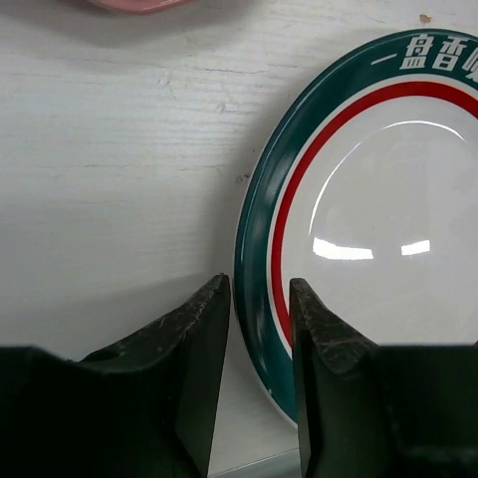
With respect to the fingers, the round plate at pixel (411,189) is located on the right.
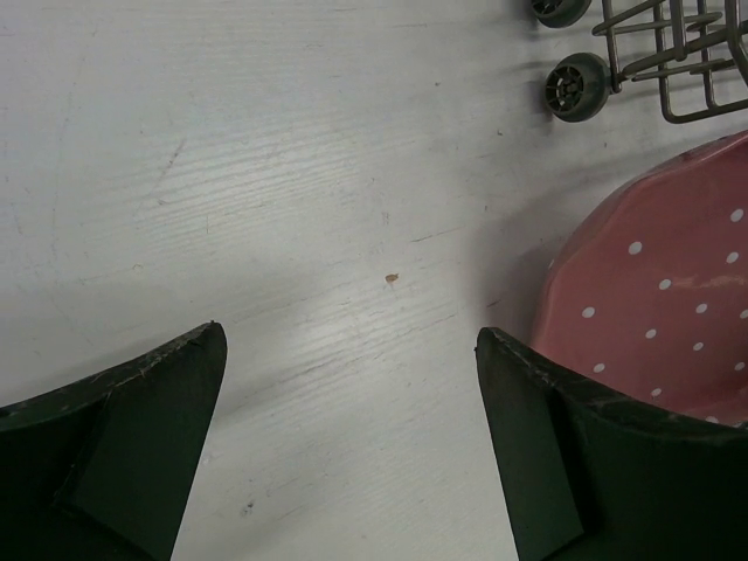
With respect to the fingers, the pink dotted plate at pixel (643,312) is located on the right.
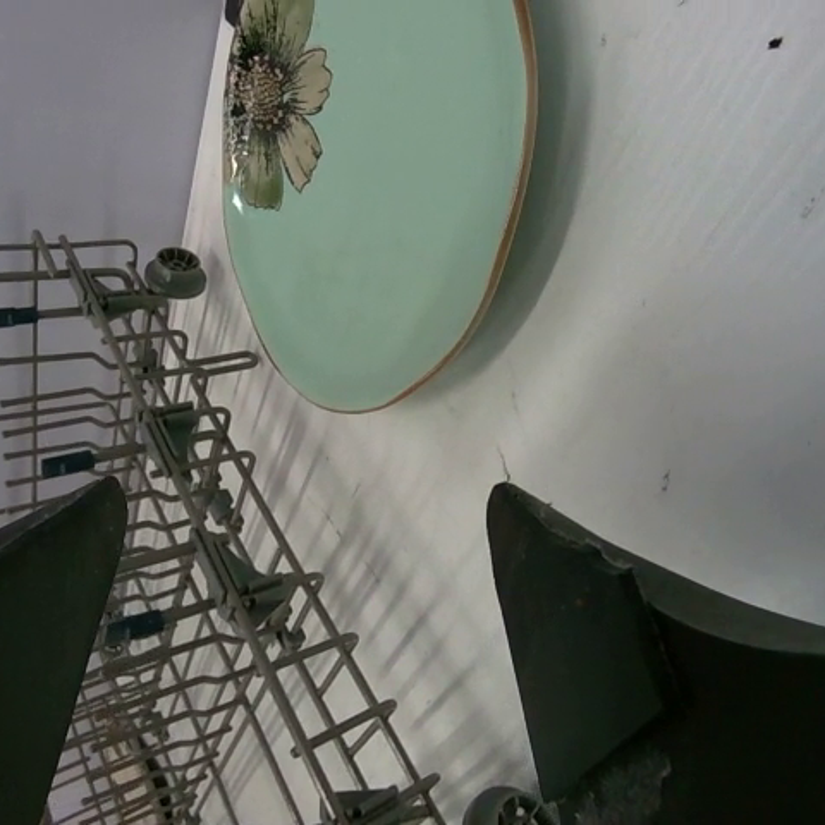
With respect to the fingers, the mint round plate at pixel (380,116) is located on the right.
